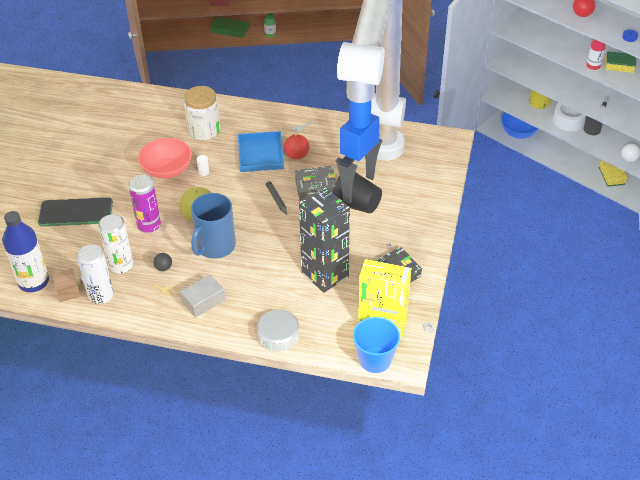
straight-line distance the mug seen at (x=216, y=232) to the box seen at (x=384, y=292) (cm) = 40
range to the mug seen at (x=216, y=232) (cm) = 212
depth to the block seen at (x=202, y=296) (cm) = 206
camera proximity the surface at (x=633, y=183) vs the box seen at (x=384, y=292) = box seen at (x=384, y=292)
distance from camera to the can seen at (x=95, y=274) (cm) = 202
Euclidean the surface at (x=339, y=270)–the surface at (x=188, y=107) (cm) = 58
